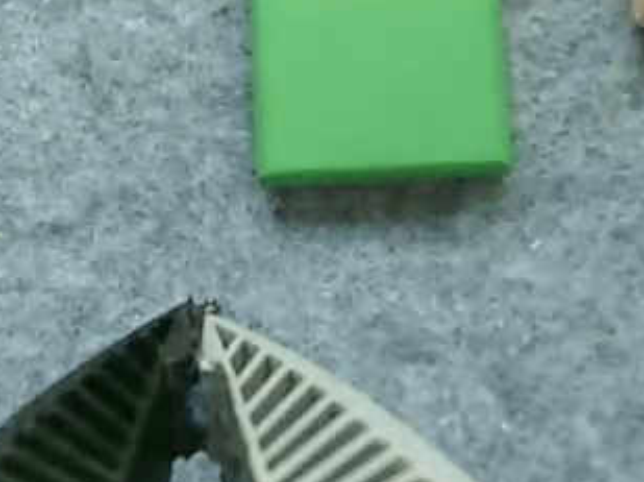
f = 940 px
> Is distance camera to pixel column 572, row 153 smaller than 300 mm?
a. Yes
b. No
a. Yes
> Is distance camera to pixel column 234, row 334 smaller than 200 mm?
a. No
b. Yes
b. Yes
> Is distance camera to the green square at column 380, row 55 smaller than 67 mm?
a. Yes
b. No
b. No
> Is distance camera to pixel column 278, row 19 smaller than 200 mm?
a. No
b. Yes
b. Yes
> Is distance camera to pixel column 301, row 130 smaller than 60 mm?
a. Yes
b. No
b. No
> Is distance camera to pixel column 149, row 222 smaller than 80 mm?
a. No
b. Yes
a. No
